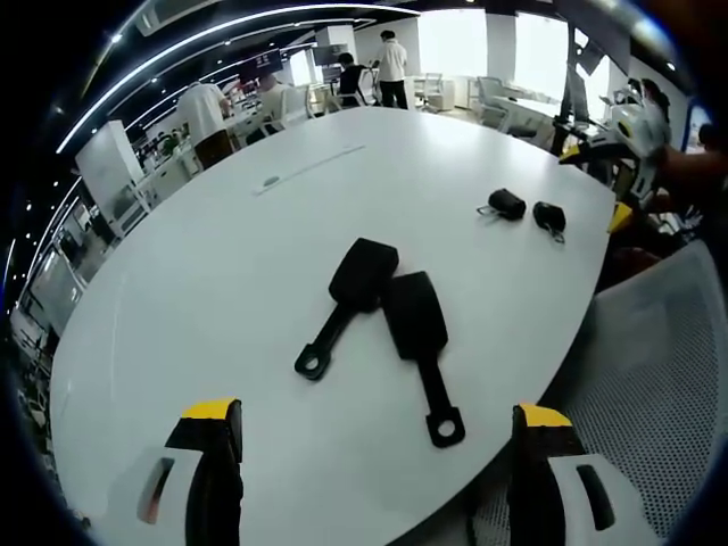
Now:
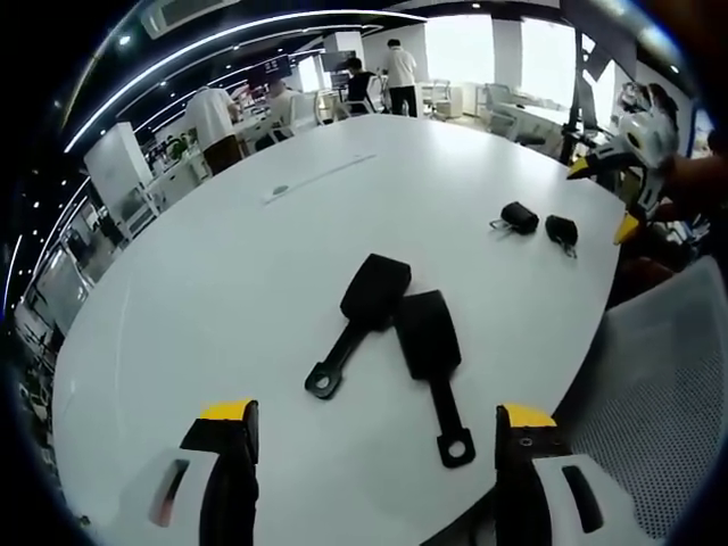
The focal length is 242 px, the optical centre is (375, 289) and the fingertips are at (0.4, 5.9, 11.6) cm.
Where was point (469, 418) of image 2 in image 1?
[457, 397]
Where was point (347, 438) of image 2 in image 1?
[337, 419]
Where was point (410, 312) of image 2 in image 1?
[396, 293]
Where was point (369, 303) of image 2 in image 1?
[357, 285]
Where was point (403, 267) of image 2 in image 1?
[390, 251]
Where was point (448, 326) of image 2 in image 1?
[434, 306]
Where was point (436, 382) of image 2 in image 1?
[423, 362]
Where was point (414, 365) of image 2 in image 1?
[402, 346]
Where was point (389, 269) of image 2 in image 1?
[376, 252]
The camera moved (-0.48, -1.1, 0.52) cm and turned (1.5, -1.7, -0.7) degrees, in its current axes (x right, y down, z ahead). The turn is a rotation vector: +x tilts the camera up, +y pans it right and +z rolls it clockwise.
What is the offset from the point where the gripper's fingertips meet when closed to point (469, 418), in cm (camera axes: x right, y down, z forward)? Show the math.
Same point in image 1: (457, 397)
Lens distortion: too large to triangulate
Estimated depth ≈ 18.2 cm
Right of the camera ≈ 8.4 cm
Down from the camera ≈ 11.4 cm
Offset = (right, down, depth) - fingertips = (8.4, 11.4, 18.2) - (0.4, 5.9, 11.6) = (8.0, 5.5, 6.6) cm
If I closed now, would that point be between the fingertips? no
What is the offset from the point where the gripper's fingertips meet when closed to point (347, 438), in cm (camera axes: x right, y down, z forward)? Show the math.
Same point in image 1: (337, 419)
Lens distortion: too large to triangulate
Estimated depth ≈ 18.4 cm
Right of the camera ≈ -2.4 cm
Down from the camera ≈ 13.1 cm
Offset = (right, down, depth) - fingertips = (-2.4, 13.1, 18.4) - (0.4, 5.9, 11.6) = (-2.8, 7.2, 6.8) cm
If I closed now, would that point be between the fingertips? no
